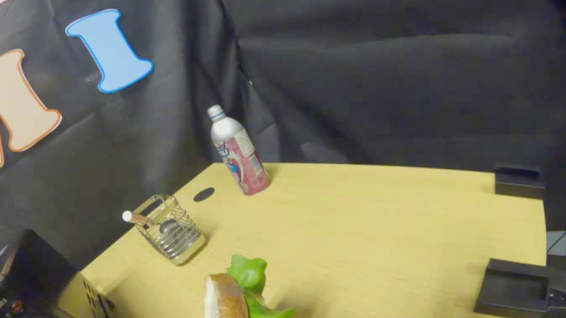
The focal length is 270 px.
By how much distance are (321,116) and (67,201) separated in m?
0.842

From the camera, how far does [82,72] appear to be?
1.842 feet

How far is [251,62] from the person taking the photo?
978 millimetres

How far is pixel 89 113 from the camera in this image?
58.2cm

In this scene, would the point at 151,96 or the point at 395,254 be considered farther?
the point at 151,96

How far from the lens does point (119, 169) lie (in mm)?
638

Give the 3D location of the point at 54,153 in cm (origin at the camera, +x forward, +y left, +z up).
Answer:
(50.8, 55.1, 5.1)

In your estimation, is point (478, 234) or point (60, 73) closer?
point (478, 234)

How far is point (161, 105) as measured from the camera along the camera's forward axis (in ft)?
2.402

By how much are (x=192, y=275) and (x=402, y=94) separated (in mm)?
756

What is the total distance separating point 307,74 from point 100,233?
2.746 ft

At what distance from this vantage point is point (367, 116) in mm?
857

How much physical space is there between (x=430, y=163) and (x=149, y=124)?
86.0cm

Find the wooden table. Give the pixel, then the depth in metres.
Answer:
(376, 252), 0.270 metres

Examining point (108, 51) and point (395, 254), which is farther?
point (108, 51)

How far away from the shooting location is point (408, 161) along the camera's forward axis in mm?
850

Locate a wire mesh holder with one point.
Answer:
(171, 228)

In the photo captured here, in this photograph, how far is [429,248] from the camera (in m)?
0.245

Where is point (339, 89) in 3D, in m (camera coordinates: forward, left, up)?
(0.858, -0.185, 0.265)

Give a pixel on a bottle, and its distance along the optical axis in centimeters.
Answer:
(238, 149), 48.7 centimeters
